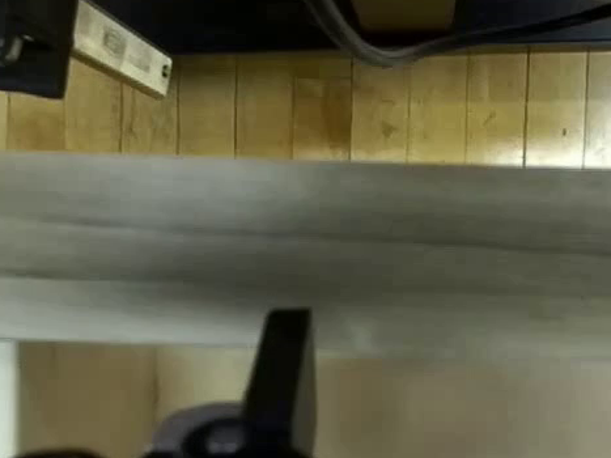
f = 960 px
How far away does the spot at column 365, row 81 sit from the point where this was shot? Give it in cm.

Looks like 97.2 centimetres.

What's the depth of the spot at column 377, row 291 in this frame? Give it in cm.

Estimated at 14.8 centimetres.

Estimate the distance between the camera and the spot at column 569, row 270. Give it in cm.

It's about 14.3 centimetres away.

distance camera the spot at column 301, row 399
Give it in cm.

I'd say 13.2 centimetres.

Could you estimate how far the spot at column 208, row 278 is from the camera? Give it in cm.

Close to 15.1 centimetres.

Distance of the spot at column 192, row 236 from camera < 30 centimetres? (yes/no)

yes

